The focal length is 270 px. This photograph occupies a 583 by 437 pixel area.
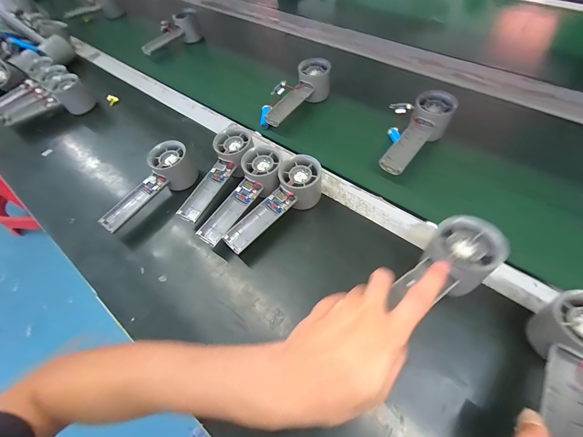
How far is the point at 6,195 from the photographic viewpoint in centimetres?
114.2

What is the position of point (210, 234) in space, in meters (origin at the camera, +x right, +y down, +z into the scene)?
(-0.107, 0.022, 0.362)

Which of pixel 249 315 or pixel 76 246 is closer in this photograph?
pixel 249 315

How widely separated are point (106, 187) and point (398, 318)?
470 mm

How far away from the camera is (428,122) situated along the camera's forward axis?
417 mm

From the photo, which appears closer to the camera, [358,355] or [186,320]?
[358,355]

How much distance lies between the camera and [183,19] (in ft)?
2.09

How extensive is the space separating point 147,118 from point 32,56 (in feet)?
0.97

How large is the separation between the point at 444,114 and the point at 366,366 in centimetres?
38.0

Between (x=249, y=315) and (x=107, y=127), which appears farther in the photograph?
(x=107, y=127)

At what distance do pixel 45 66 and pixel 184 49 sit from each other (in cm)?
29.8

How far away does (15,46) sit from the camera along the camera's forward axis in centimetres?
61.2

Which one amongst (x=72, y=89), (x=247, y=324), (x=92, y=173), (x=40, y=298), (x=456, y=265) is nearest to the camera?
(x=456, y=265)

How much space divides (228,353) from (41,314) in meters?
1.77

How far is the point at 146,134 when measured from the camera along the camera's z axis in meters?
0.55

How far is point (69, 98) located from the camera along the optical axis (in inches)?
21.16

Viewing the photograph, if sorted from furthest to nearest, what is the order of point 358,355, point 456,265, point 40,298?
point 40,298 → point 456,265 → point 358,355

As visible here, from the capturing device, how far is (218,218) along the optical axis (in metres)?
0.37

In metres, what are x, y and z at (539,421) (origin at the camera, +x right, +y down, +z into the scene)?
(0.189, 0.154, 0.207)

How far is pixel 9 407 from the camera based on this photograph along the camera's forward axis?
8.39 inches

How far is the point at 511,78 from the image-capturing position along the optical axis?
1.614 feet

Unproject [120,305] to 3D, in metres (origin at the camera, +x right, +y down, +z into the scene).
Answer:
(-0.214, 0.109, 0.341)

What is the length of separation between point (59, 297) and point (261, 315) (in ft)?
5.21
